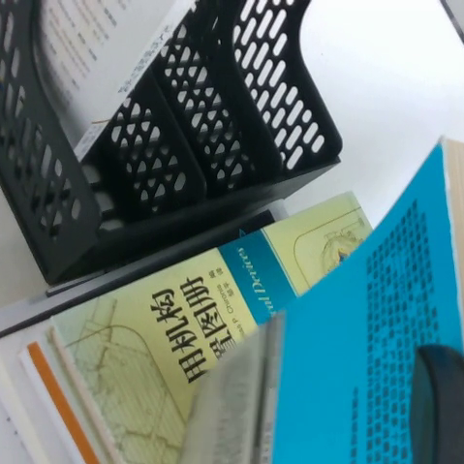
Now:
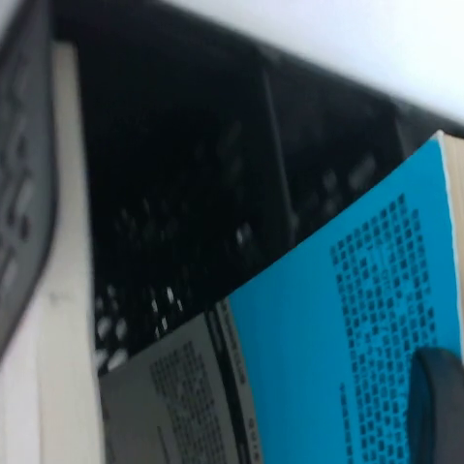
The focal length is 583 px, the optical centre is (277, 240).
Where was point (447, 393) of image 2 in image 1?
on the gripper
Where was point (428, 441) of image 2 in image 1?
on the gripper
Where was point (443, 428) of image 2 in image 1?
on the gripper
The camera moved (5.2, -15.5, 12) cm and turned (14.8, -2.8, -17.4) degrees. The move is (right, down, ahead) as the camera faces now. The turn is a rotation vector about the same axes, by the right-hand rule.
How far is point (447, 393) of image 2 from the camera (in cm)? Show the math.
Match in image 1: it moves with the camera, so can't triangulate
Depth by eye ≈ 9.0 cm
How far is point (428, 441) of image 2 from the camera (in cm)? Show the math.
Match in image 1: it moves with the camera, so can't triangulate
Depth by eye ≈ 7.6 cm
